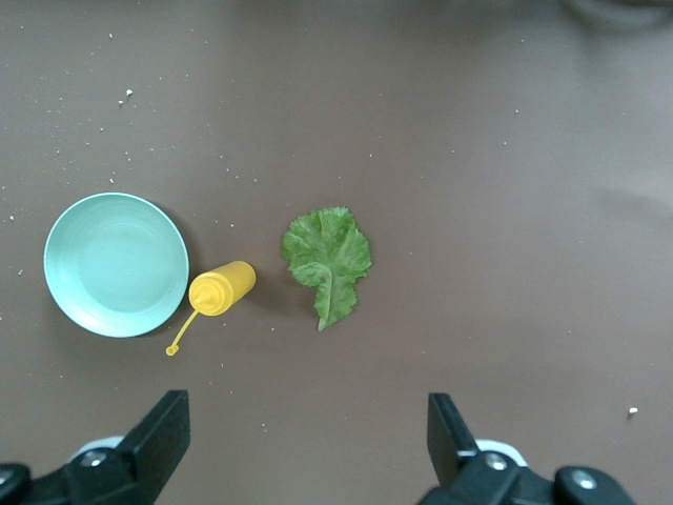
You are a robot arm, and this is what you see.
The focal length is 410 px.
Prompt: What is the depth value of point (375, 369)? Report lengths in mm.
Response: 590 mm

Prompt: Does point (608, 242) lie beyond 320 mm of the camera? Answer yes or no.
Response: yes

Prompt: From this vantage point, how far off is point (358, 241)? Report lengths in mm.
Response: 566 mm

